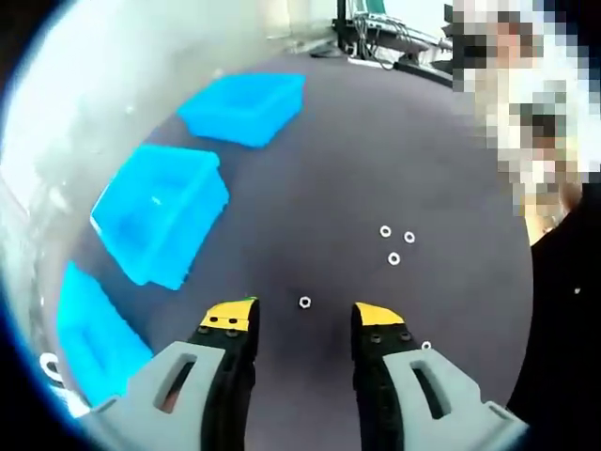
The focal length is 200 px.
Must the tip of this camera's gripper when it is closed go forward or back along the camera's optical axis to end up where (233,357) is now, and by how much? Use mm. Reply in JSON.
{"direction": "back", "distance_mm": 66}

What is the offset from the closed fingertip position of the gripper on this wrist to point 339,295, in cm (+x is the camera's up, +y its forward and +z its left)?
(-0.8, 2.0, -2.8)

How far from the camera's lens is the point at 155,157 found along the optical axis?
0.594 feet

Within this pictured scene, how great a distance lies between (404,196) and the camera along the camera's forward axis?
18.5cm

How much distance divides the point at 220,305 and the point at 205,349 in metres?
0.033

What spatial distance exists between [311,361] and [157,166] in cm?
26.7

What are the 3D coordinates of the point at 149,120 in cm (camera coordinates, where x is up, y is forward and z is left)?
(21.9, 30.3, 35.1)

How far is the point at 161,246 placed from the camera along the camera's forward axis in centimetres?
11.5

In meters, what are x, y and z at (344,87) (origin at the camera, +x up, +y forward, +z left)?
(0.250, 0.320, -0.072)

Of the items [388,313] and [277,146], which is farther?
[277,146]

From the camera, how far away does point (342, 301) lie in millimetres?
141

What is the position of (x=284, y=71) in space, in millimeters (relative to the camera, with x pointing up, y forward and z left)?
(358, 391, 55)

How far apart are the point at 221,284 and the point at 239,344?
98 mm

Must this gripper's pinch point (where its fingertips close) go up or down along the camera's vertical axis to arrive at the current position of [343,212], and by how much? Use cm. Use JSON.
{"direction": "up", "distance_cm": 5.6}

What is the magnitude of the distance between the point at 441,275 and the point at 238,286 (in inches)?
6.90

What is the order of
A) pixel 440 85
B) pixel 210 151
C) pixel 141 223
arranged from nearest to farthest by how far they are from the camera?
pixel 141 223
pixel 210 151
pixel 440 85

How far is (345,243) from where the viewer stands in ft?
0.543

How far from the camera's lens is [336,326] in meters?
0.132

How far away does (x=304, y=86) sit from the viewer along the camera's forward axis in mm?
326

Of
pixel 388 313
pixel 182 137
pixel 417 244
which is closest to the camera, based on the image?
pixel 388 313

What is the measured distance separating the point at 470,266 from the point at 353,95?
31.9 centimetres

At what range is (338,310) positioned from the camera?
0.138m

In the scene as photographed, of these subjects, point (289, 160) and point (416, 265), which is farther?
point (289, 160)

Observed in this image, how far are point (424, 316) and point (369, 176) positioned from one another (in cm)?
14.7

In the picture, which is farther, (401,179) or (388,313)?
(401,179)

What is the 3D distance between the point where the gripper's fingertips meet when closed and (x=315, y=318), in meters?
0.028

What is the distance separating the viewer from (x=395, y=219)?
0.173 m
